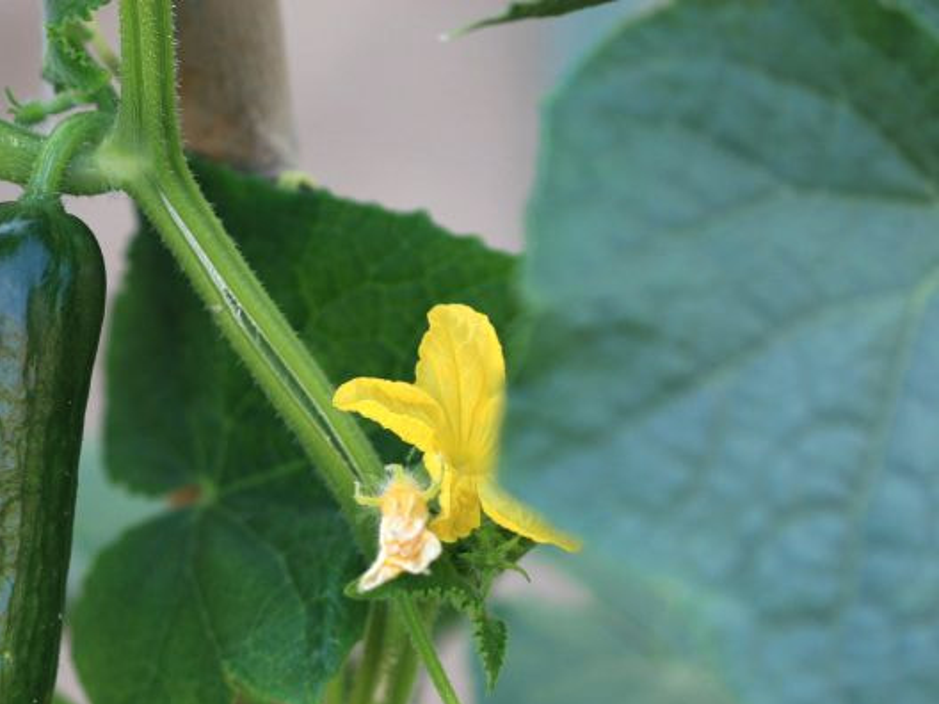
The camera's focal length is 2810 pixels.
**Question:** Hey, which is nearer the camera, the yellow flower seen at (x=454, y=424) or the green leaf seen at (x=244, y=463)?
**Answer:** yellow flower

